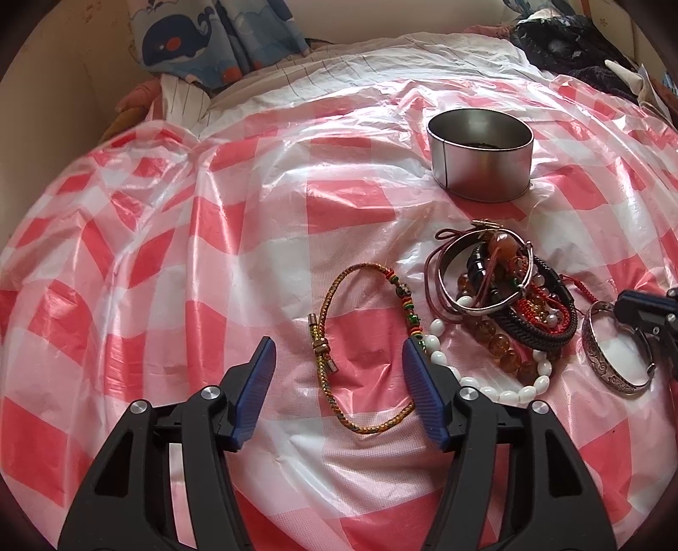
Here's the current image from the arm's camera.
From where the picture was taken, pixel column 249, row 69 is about 62.6 centimeters away.
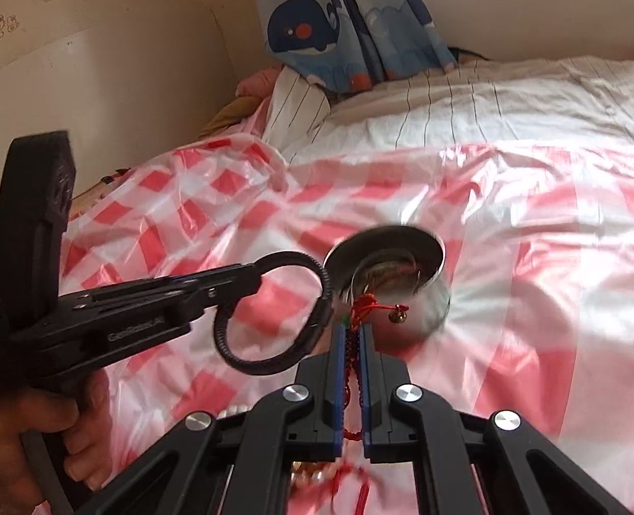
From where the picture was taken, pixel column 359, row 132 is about 67.3 centimeters away.
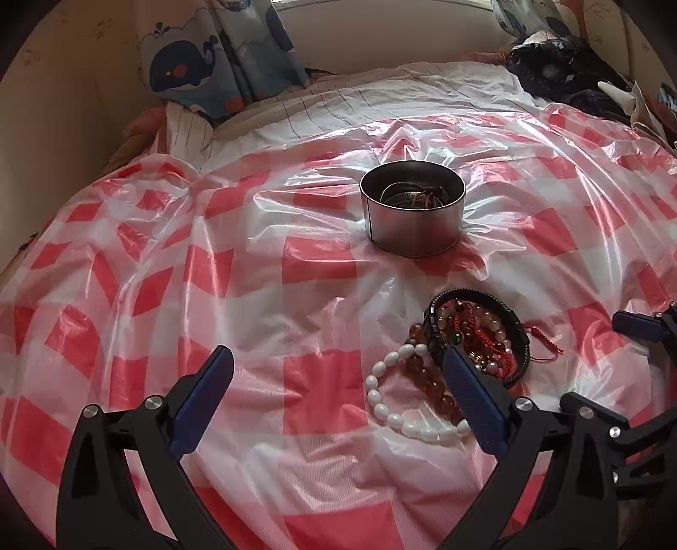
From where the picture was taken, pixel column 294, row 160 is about 38.1 centimeters away.
